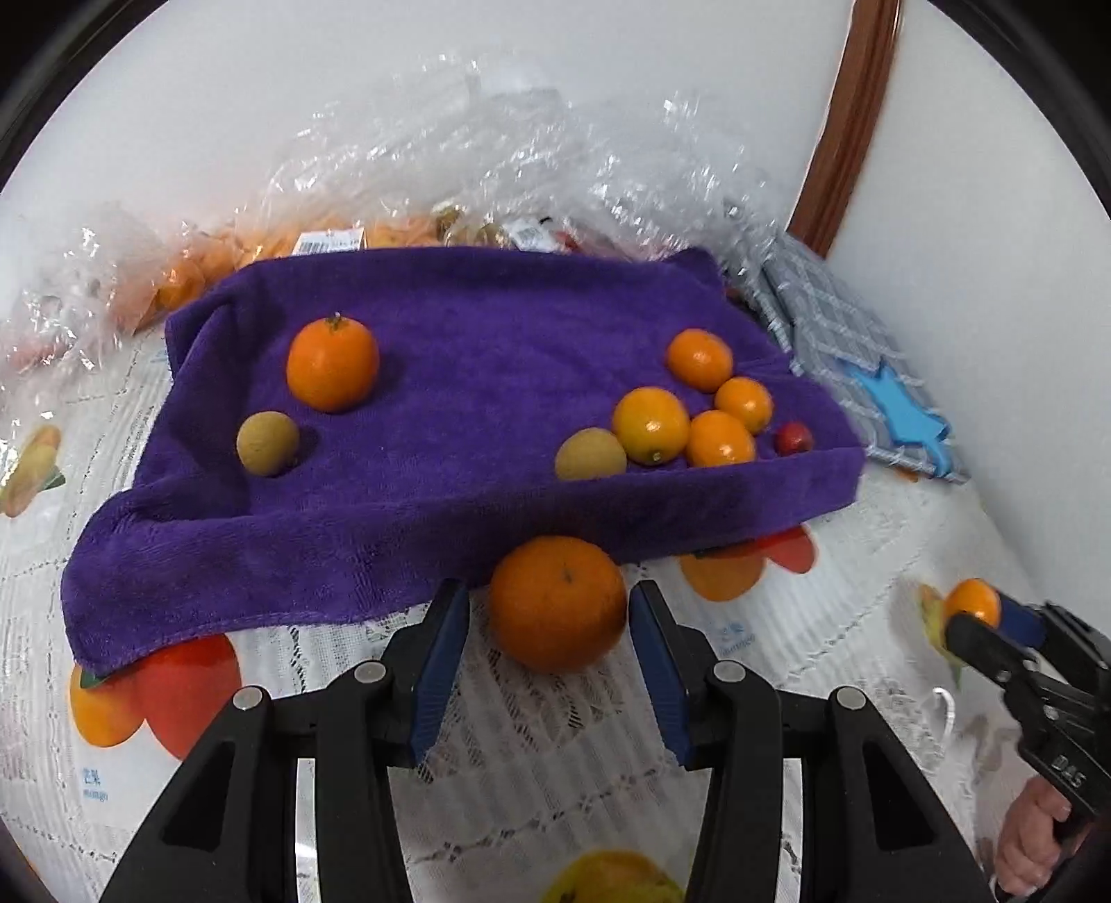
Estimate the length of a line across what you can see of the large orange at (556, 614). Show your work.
Real size ≈ 4.0 cm
Edges: (556, 535), (556, 675)
Size in pixels = 675 - 535 = 140 px
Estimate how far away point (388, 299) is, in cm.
23.7
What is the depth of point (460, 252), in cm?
24.5
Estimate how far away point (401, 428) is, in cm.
17.3
